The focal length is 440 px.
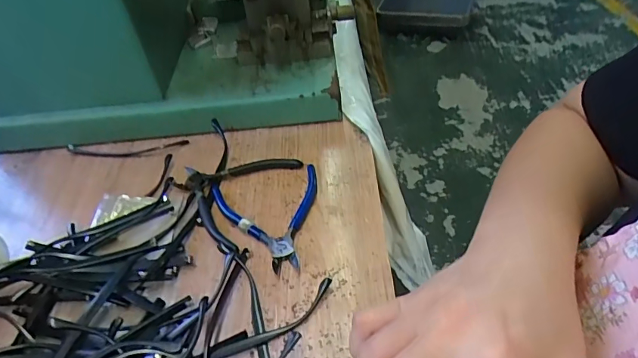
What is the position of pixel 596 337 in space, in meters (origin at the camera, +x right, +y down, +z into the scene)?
(0.144, 0.083, 0.228)

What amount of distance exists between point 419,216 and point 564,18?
1456mm

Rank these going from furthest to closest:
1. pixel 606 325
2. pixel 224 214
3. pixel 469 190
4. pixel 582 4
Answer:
pixel 582 4 → pixel 469 190 → pixel 224 214 → pixel 606 325

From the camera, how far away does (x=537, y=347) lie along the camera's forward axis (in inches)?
7.57

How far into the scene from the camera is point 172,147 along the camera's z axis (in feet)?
1.611

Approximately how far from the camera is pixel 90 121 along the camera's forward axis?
50.2cm

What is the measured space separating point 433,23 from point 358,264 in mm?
2288

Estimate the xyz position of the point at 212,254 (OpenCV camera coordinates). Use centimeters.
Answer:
(-9.3, 6.6, 38.2)

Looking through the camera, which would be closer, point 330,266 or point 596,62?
point 330,266

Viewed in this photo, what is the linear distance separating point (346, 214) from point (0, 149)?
0.415 metres

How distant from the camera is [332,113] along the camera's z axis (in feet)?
1.641

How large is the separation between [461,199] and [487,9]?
1.315 metres

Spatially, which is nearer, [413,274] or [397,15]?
[413,274]

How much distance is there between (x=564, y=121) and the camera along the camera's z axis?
34.7 centimetres

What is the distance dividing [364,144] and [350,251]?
14.3cm

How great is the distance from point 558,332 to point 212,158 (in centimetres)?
37.6

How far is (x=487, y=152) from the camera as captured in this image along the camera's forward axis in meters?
1.511

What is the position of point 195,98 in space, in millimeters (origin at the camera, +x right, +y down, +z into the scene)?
(-139, -91, 495)

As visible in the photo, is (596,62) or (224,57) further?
(596,62)

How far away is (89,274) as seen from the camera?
361 mm

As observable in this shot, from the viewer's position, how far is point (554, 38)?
198.9 centimetres

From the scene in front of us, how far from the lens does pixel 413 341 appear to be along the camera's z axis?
0.204 meters

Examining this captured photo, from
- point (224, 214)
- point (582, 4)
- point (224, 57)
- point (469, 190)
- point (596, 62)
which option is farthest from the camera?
point (582, 4)
